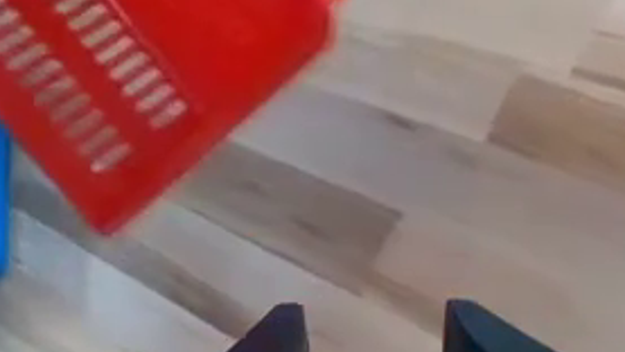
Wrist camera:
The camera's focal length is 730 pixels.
1. Distance of the spot at pixel (605, 321) from the lens?
[A] 52.4 centimeters [B] 28.6 centimeters
[B] 28.6 centimeters
2. Can you tell how far the spot at pixel (389, 172) is from the camera?
[A] 34.9 centimeters [B] 20.2 centimeters [C] 11.7 centimeters [D] 6.8 centimeters
[A] 34.9 centimeters
3. Depth estimate for the spot at pixel (529, 80), please.
[A] 34.1 centimeters [B] 14.0 centimeters [C] 21.9 centimeters
[A] 34.1 centimeters
4. Estimate the distance between the camera and the spot at pixel (436, 296).
[A] 19.5 centimeters [B] 31.6 centimeters
[B] 31.6 centimeters
5. Guess how far the spot at pixel (605, 215) is from the lens.
[A] 30.3 centimeters [B] 48.4 centimeters [C] 77.4 centimeters
[A] 30.3 centimeters
